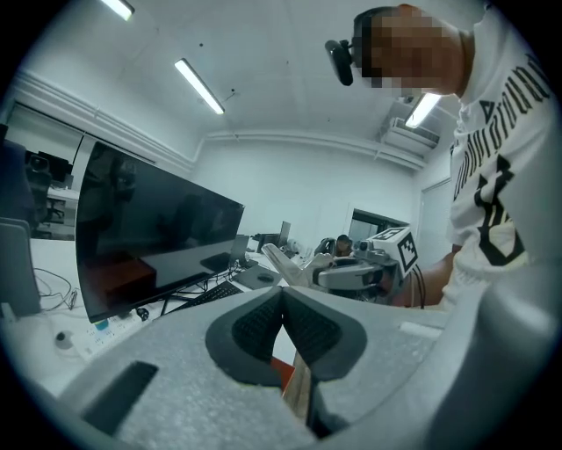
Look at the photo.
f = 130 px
(1) Who's farther from the camera here, the point at x=211, y=148 or the point at x=176, y=129?
Solution: the point at x=211, y=148
(2) Is the point at x=240, y=163 or the point at x=299, y=109 the nearer one?
Solution: the point at x=299, y=109
(3) Which is the closer of the two, the point at x=248, y=141 or the point at x=341, y=126?
Solution: the point at x=341, y=126
(4) I'm wondering how far the point at x=211, y=148 is from the point at x=248, y=141.
Solution: around 1.20m
(5) Next, the distance between the point at x=341, y=126 and the point at x=247, y=194.
Solution: around 2.51m
(6) What's the as-the-crow-flies distance from the point at x=299, y=109 to the point at x=176, y=129?
Solution: around 2.73m
(7) Distance of the point at x=247, y=194 from the lens?
Solution: around 2.78m
